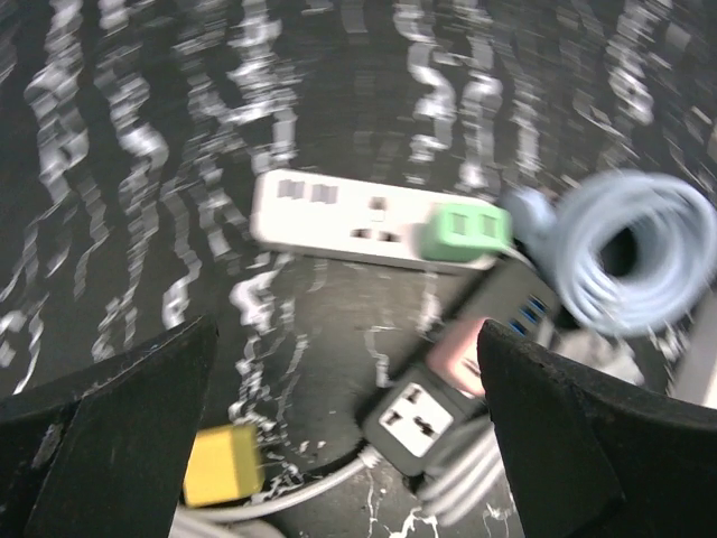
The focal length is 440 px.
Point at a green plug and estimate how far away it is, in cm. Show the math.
Pixel: (462, 232)
Edges: (421, 233), (510, 233)
Span in pixels = 510 − 421 = 89 px
Physical span ≈ 5.1 cm
Distance = focal length × physical span / span in pixels = 440 × 5.1 / 89 = 25.2 cm
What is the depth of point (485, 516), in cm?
30.2
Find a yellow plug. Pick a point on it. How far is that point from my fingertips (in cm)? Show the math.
Where the fingertips would meet: at (345, 328), depth ≈ 14.9 cm
Yellow plug: at (225, 471), depth ≈ 26.4 cm
Forward = object depth − fingertip depth = 26.4 − 14.9 = 11.5 cm
Right of the fingertips ≈ -7.4 cm
Down from the fingertips ≈ 10.2 cm
Total distance = √(forward² + right² + down²) = √(11.5² + (-7.4)² + 10.2²) = 17.1 cm
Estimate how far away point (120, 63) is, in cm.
32.1
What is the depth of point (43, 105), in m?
0.311
